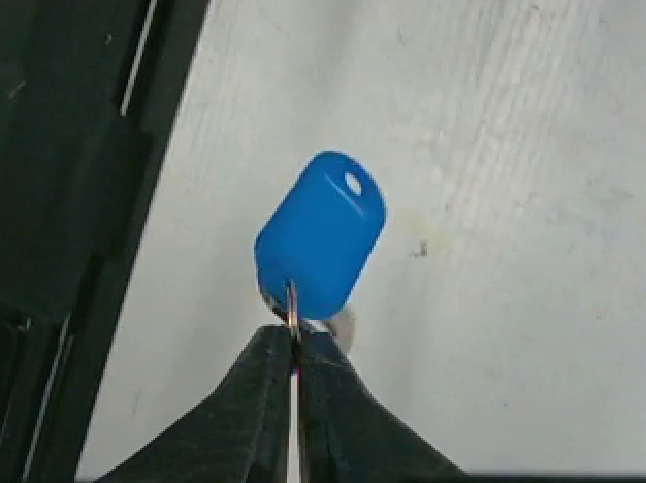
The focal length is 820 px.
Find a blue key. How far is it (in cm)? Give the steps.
Pixel: (316, 244)
Opposite edges: (276, 215), (366, 259)
Apparent span = √((366 − 276)² + (259 − 215)²) = 100 px
Real span ≈ 2.1 cm
Depth = focal length × real span / apparent span = 820 × 2.1 / 100 = 17.2 cm
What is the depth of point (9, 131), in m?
0.318
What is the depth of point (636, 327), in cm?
31.7
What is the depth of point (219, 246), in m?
0.319
